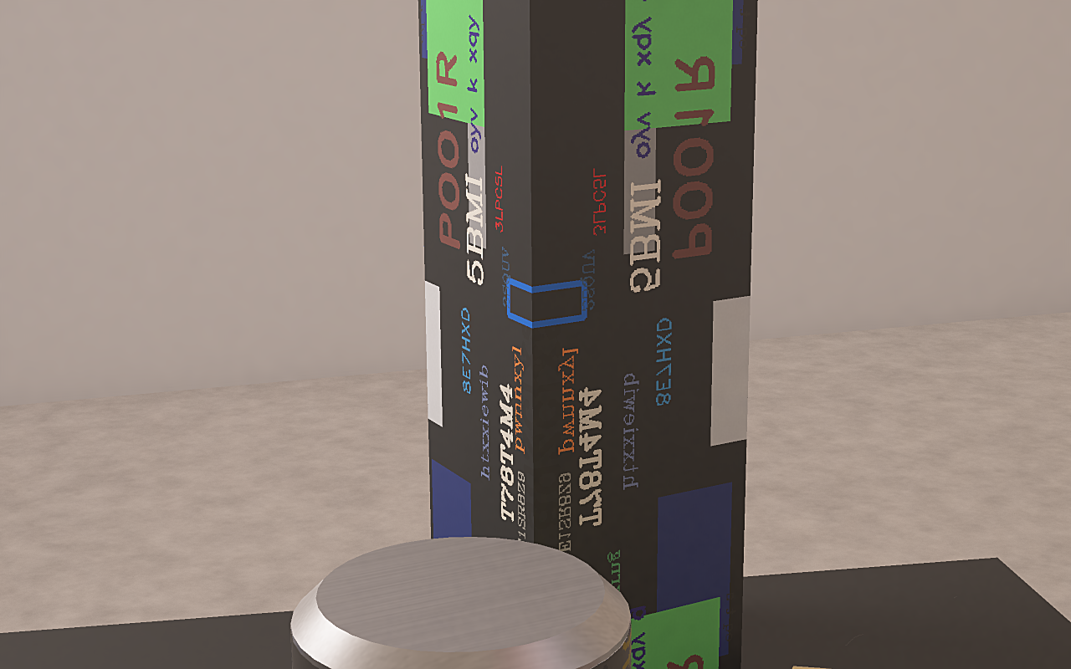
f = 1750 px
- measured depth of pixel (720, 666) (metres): 0.5
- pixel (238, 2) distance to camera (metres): 3.0
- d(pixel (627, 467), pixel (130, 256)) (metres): 2.7
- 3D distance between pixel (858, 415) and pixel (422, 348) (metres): 0.8
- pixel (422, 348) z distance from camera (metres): 3.3
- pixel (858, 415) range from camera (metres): 3.0
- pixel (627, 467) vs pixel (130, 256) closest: pixel (627, 467)
